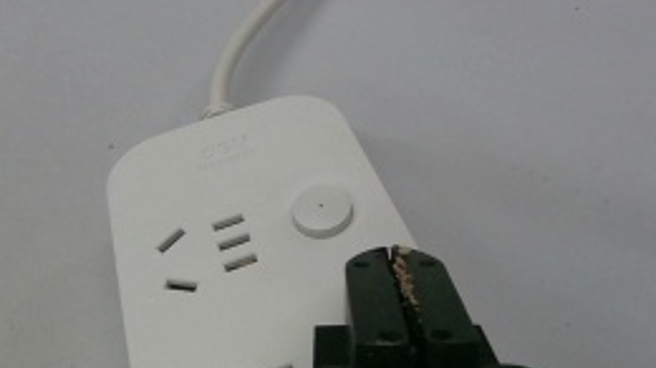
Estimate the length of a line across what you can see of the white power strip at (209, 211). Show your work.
Actual span ≈ 6.8 cm
Opposite edges: (111, 226), (383, 186)
Apparent span = √((383 − 111)² + (226 − 186)²) = 275 px
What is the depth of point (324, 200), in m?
0.132
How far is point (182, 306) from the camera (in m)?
0.122
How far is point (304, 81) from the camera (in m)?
0.207
